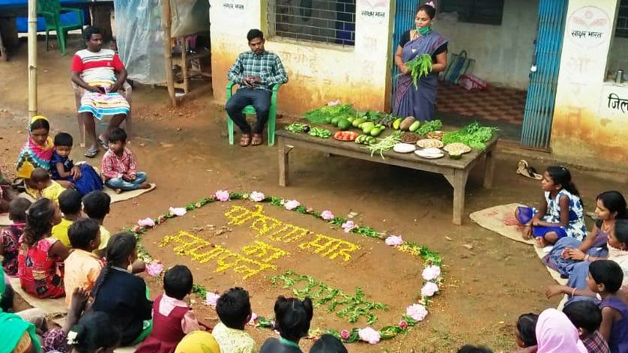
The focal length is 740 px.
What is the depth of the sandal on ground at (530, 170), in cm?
866.4
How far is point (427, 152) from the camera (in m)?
7.56
